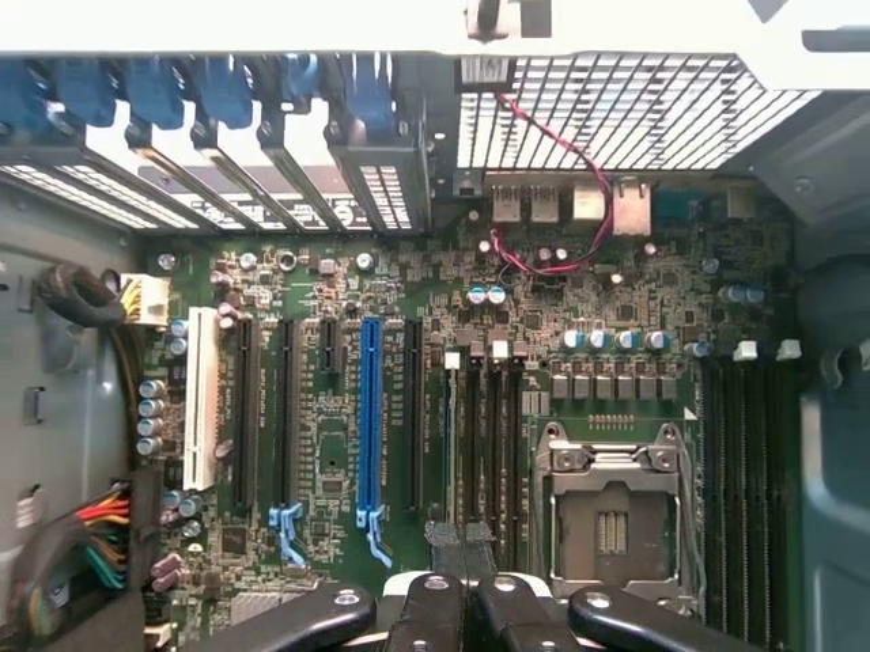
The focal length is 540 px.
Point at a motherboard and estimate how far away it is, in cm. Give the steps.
Location: (360, 390)
Edge pixels: (143, 417), (780, 416)
Size in pixels = √((780 − 143)² + (417 − 416)²) = 637 px
True size ≈ 31.2 cm
Depth = focal length × true size ÷ size in pixels = 540 × 31.2 ÷ 637 = 26.4 cm
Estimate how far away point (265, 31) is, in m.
0.121
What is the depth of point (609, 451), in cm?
25.7
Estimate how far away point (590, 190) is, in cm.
24.0
